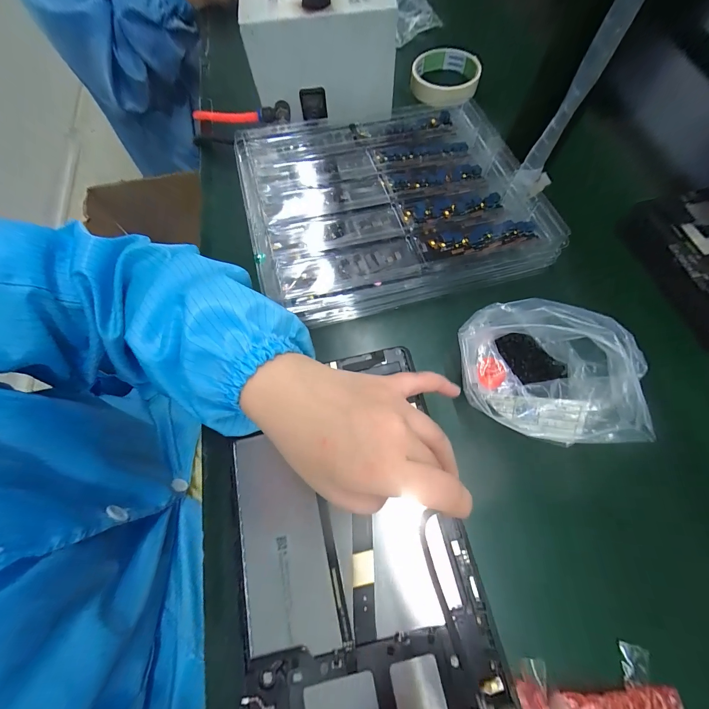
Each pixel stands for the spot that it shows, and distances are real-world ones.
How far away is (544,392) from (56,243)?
37.4cm

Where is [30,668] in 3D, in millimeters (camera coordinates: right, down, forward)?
(-189, 183, 180)

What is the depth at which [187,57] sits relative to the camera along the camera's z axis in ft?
1.892

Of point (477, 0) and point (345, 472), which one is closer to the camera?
point (345, 472)

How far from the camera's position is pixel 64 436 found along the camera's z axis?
23.1 cm

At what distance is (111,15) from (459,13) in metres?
0.533

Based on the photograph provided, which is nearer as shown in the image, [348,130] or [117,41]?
[348,130]

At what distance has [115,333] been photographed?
9.42 inches

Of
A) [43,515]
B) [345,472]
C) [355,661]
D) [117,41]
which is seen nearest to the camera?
[345,472]

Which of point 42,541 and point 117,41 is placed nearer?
point 42,541

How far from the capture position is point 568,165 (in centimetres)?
35.0

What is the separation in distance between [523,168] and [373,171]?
0.153 meters

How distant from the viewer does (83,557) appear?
224 millimetres

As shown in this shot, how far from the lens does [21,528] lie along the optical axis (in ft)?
0.638

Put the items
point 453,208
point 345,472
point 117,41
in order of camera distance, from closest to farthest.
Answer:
point 345,472, point 453,208, point 117,41

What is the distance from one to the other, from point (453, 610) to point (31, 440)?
0.297 m

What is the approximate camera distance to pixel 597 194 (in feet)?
1.303

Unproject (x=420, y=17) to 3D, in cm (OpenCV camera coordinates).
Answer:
(9.7, -49.3, 44.9)

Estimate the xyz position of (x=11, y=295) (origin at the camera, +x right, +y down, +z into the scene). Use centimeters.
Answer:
(-21.1, -3.6, 18.9)

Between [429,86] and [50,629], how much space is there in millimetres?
637

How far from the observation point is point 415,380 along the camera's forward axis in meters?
0.199

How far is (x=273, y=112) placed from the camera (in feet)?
1.168

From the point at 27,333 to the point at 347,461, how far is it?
8.80 inches
